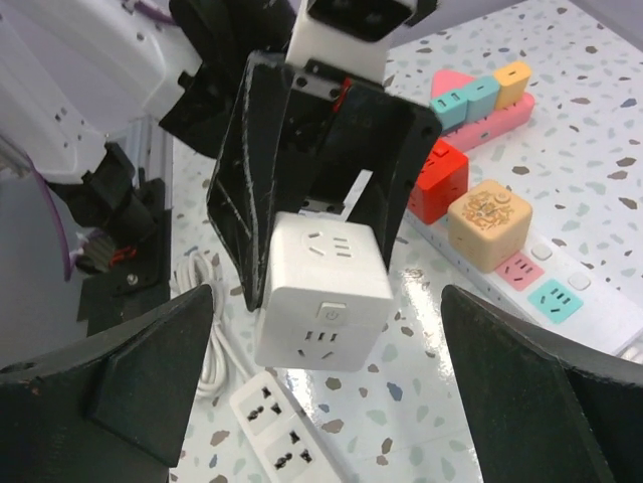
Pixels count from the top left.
The beige cube near (489,218), compared to the white socket adapter near (327,307), appears on the right side in the image.
Carrying the white socket adapter near (327,307) to the red cube socket near (443,180) means a horizontal move to the right in the frame.
The answer for where the pink block near (505,120) is vertically in the image relative to the white socket adapter near (327,307) is up.
